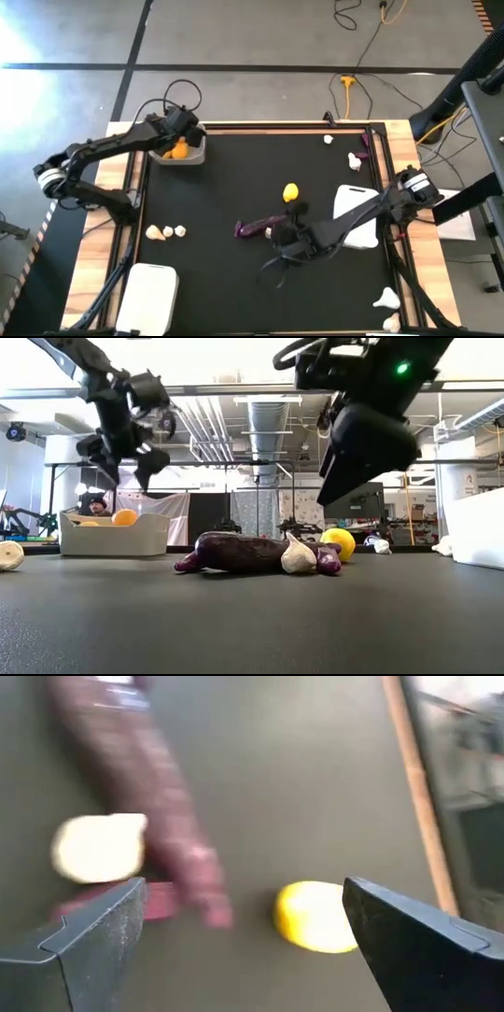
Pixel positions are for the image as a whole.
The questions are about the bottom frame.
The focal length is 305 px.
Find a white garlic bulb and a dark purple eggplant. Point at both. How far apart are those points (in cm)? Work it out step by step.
White garlic bulb: at (99, 849), depth ≈ 14.7 cm
Dark purple eggplant: at (146, 797), depth ≈ 15.4 cm
Gap in the image plane ≈ 3.3 cm
Depth gap = 15.4 - 14.7 = 0.7 cm
Distance = sqrt(gap in the image plane^2 + depth gap^2) = sqrt(3.3^2 + 0.7^2) = 3.4 cm
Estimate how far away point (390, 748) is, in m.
0.386
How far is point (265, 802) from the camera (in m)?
0.248
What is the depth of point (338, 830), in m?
0.296
